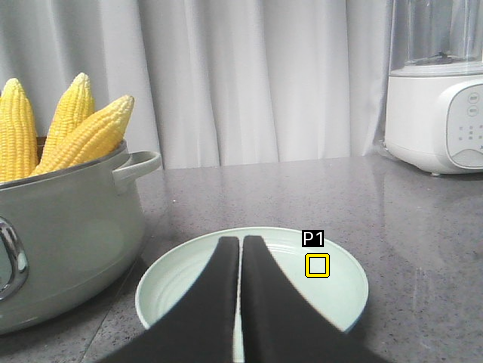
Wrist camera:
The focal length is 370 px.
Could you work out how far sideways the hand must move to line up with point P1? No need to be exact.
0.08 m right.

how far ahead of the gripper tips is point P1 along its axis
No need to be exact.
Approx. 0.20 m.

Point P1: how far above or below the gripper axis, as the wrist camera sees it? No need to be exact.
0.15 m down.

